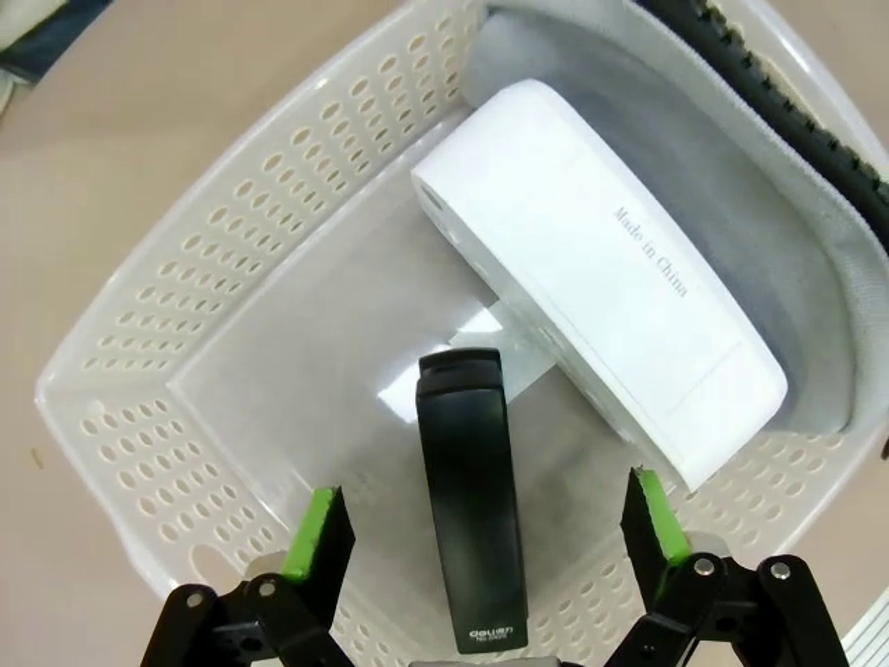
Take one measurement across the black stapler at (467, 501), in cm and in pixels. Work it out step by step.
True span ≈ 2.8 cm
Edge pixels: (431, 506), (515, 496)
Span in pixels = √((515 - 431)² + (506 - 496)²) = 85 px
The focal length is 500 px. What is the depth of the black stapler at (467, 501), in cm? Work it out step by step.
Depth = focal length · true span / span in pixels = 500 · 2.8 / 85 = 16.5 cm
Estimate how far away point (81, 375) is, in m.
0.15
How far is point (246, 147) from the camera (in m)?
0.13
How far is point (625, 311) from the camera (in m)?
0.13
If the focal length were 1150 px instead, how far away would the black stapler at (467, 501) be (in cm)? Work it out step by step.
Depth = focal length · true span / span in pixels = 1150 · 2.8 / 85 = 37.9 cm
